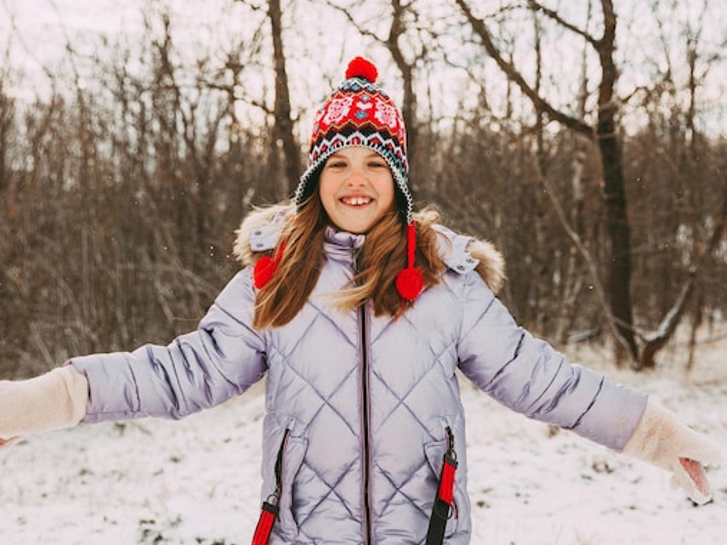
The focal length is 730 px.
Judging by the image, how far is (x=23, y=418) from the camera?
184 cm

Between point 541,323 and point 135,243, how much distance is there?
614 centimetres

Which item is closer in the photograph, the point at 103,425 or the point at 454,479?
the point at 454,479

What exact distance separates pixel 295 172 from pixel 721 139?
7056 millimetres

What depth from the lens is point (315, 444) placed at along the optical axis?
6.30 feet

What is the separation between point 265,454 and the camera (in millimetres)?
2012

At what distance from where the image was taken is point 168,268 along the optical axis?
985cm

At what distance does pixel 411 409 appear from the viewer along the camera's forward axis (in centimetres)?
194

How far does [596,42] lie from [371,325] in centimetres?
820

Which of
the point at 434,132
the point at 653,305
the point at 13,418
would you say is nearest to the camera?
the point at 13,418

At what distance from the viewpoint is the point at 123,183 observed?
11210 millimetres

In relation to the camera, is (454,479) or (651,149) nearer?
(454,479)

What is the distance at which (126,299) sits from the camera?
11.0m

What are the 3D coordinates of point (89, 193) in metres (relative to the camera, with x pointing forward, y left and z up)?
(11.16, 4.23, 1.22)

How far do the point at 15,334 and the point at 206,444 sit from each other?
851 cm

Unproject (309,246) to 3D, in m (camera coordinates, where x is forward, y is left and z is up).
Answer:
(2.18, 0.16, 0.08)

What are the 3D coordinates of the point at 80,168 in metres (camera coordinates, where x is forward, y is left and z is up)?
(11.56, 4.53, 1.67)

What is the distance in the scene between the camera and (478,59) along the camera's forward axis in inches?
408

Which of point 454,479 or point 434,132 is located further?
point 434,132

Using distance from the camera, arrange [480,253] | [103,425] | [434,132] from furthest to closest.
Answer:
1. [434,132]
2. [103,425]
3. [480,253]

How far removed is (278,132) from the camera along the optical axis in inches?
389

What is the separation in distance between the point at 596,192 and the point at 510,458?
27.4ft

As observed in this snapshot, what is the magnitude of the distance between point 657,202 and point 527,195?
6.16 meters
